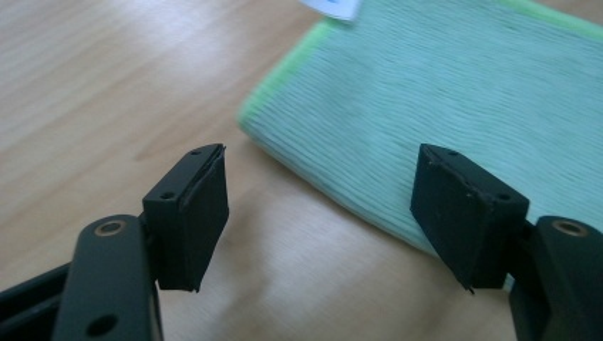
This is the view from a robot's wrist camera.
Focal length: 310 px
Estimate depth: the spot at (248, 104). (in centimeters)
12.7
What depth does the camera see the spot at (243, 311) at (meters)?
0.101
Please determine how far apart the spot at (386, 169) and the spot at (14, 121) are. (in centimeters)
17.1
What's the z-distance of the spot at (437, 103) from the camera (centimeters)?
12.4
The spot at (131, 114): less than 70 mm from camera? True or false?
false
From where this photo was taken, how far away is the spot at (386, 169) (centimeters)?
10.3
